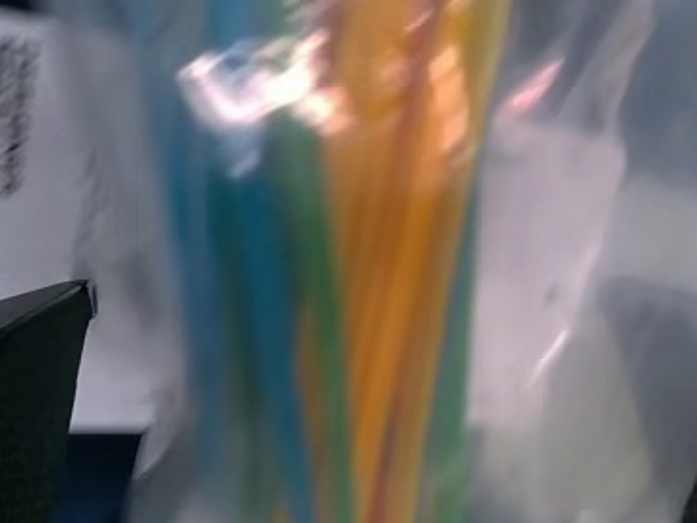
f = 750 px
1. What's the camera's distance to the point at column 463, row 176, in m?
0.090
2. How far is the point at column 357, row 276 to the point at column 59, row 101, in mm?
44
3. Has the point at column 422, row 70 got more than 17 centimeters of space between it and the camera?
No.
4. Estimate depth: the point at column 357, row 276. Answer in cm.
8.8
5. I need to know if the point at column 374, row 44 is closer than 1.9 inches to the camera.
No.
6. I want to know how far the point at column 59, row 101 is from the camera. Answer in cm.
9.1
